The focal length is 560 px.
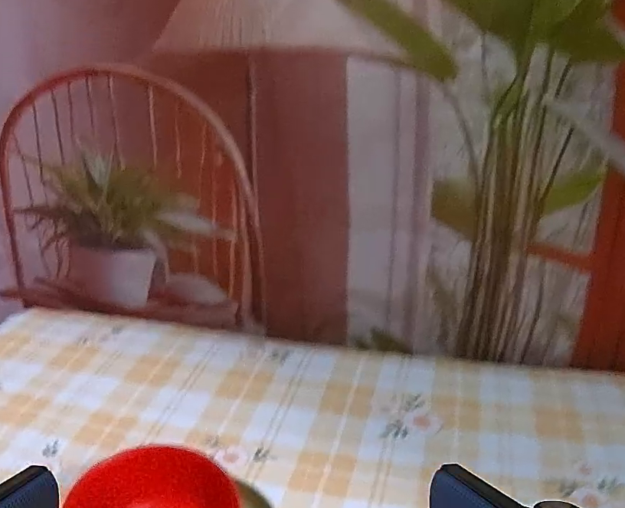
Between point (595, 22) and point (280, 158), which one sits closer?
point (595, 22)

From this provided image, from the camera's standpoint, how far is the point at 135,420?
20.50 inches

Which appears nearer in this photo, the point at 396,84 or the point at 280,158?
the point at 396,84

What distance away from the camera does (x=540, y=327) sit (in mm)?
638

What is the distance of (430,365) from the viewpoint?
607 millimetres

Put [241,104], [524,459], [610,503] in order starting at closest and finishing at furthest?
[610,503], [524,459], [241,104]

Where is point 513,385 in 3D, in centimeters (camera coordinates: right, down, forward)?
(21.6, 13.3, 57.0)

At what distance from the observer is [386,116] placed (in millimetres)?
605

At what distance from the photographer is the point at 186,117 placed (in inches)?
26.12

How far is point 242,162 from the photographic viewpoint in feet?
2.198

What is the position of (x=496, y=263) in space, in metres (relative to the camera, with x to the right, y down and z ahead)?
(0.211, 0.006, 0.633)

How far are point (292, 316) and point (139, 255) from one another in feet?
0.738

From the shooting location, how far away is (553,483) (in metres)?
0.433

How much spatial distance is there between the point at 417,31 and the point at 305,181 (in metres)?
0.216

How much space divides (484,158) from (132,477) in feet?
1.529

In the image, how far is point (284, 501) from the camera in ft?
1.405

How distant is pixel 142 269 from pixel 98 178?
0.141m

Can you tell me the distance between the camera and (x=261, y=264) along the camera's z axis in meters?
0.726

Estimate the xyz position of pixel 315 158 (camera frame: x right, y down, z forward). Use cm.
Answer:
(0.4, -10.8, 64.7)

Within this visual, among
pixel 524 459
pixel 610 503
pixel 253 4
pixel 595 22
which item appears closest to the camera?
pixel 610 503

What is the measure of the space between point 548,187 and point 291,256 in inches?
12.59

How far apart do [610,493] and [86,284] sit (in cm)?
73.1

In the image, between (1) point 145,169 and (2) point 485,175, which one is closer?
(2) point 485,175
